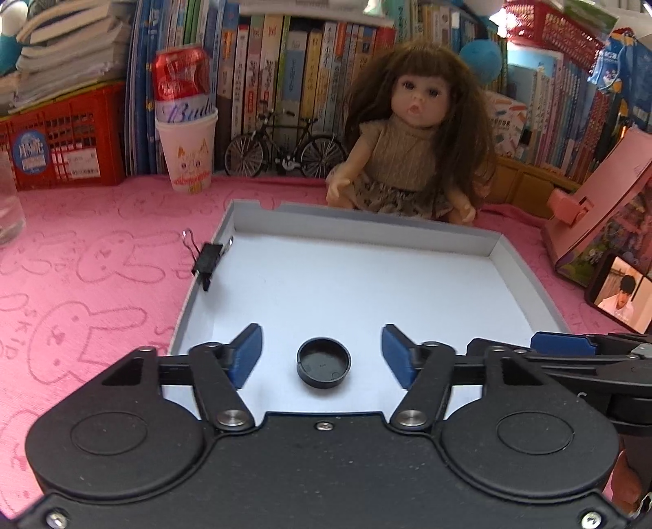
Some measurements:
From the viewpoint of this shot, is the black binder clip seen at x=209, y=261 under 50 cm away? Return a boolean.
True
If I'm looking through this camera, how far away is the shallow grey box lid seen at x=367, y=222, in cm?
~30.0 cm
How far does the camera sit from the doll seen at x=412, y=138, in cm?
~32.6 cm
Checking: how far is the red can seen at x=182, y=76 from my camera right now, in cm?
~25.9 cm
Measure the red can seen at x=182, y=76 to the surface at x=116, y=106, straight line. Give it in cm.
~14.0 cm
